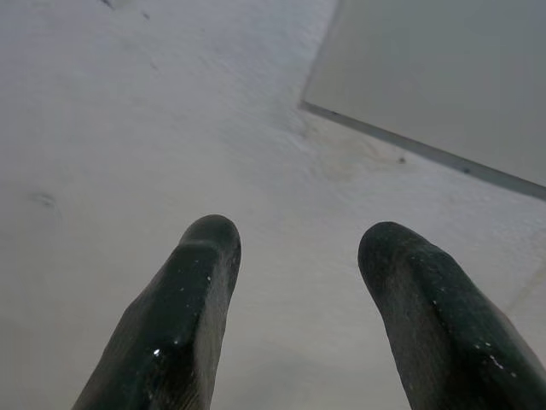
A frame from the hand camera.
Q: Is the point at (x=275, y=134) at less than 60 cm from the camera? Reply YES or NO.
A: YES.
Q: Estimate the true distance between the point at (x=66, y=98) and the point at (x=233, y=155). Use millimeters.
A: 125 mm.
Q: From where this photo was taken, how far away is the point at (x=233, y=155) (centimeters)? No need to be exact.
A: 27 cm.
